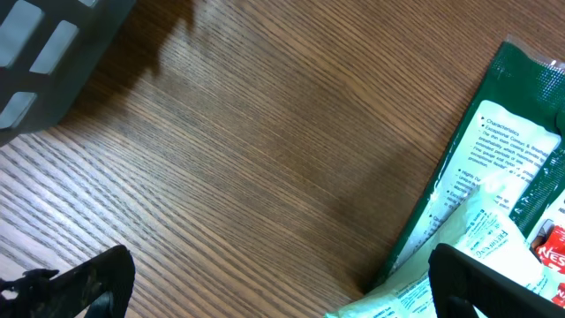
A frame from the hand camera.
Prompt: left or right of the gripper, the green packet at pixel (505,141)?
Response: right

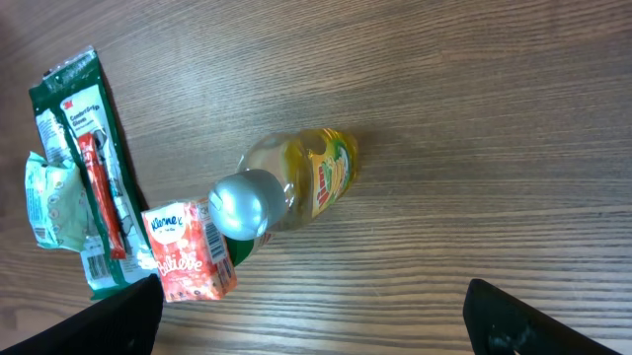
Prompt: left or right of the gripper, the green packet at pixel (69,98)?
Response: left

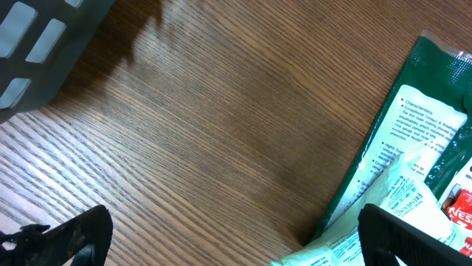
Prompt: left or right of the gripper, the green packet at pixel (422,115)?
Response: right

